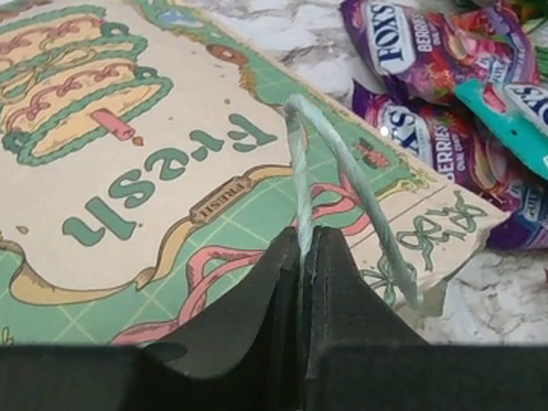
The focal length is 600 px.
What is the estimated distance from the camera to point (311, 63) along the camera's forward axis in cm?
48.2

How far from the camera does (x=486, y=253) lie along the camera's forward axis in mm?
405

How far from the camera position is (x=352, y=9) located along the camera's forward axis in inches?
19.96

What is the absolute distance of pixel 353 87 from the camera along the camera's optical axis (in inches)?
17.42

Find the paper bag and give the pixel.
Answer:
(73, 172)

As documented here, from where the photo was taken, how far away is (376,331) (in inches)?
3.24

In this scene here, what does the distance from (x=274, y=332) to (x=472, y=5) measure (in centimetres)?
51.7

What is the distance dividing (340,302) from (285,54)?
0.413 meters

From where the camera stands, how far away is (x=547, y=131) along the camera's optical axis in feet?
1.201

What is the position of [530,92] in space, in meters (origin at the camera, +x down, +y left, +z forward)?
(-0.078, -0.178, 0.394)

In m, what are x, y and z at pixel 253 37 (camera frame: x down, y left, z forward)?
(-0.138, 0.017, 0.488)

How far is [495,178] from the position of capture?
0.396 meters

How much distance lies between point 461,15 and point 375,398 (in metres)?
0.543

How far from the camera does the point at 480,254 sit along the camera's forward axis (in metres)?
0.404
